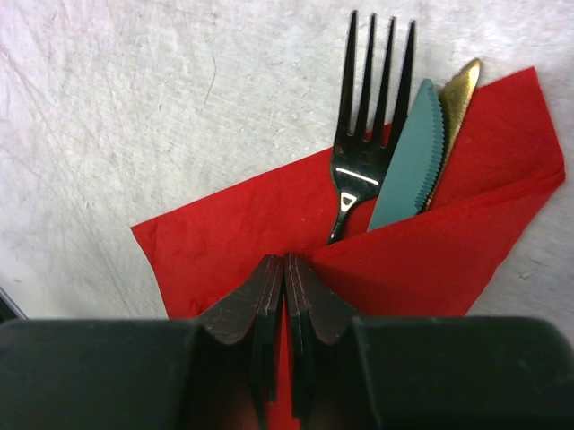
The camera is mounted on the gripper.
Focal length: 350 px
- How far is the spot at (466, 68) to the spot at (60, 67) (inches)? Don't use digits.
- nine inches
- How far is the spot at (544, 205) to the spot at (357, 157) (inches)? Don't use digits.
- two inches
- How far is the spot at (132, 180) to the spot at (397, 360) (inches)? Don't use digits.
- eight inches
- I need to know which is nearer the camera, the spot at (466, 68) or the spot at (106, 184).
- the spot at (466, 68)
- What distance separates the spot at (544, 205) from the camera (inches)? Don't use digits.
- four inches
